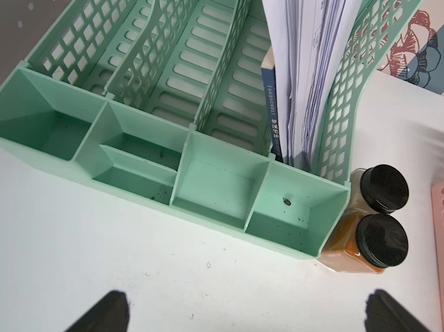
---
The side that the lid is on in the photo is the right.
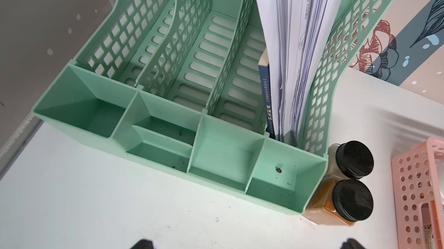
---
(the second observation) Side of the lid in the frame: right.
